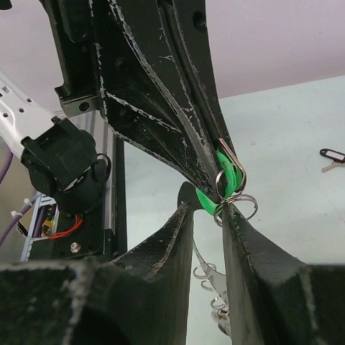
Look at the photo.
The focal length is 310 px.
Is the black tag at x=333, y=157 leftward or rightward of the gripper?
To bring the tool in line with the black tag at x=333, y=157, nudge it right.
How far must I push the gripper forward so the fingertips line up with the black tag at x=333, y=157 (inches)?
The along-axis distance from the fingertips to the black tag at x=333, y=157 works out to 10.9 inches.
